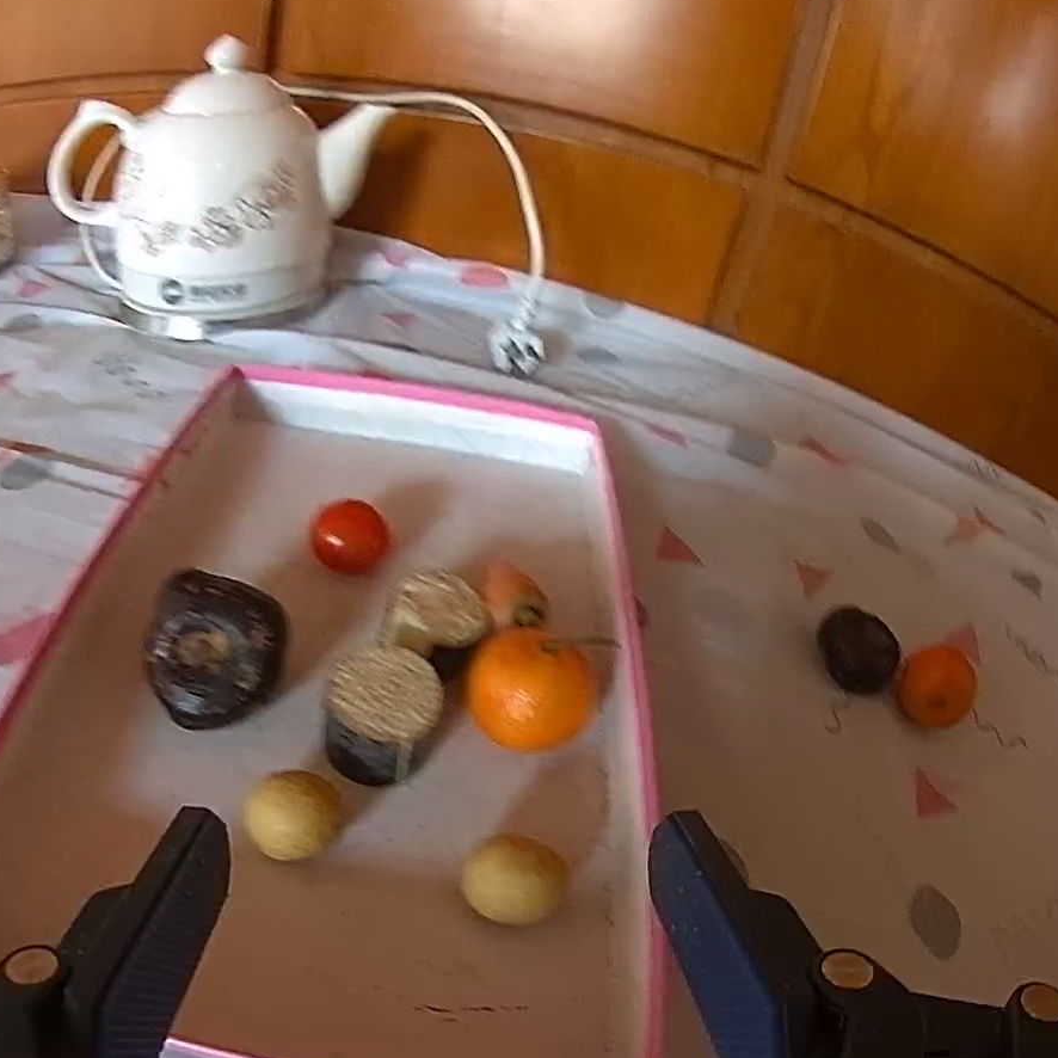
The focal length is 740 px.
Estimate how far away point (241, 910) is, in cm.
18.4
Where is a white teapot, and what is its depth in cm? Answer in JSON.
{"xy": [227, 197], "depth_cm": 36.7}
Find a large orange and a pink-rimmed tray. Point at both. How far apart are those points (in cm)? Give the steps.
Large orange: pixel (533, 683), depth ≈ 21.7 cm
Pink-rimmed tray: pixel (354, 963), depth ≈ 17.9 cm
Offset across the image ≈ 8.8 cm
Depth offset = 21.7 - 17.9 = 3.8 cm
Total distance = sqrt(offset across the image^2 + depth offset^2) = sqrt(8.8^2 + 3.8^2) = 9.6 cm
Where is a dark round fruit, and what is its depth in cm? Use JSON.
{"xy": [857, 645], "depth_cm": 28.4}
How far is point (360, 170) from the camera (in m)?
0.412
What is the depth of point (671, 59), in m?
0.366
